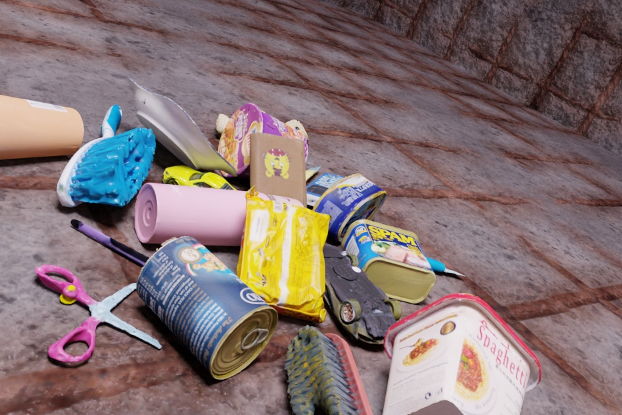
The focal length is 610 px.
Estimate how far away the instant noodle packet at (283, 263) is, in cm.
64.9
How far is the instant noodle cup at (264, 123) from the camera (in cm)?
89.2
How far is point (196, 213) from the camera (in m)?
0.66
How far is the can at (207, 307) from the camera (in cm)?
54.2
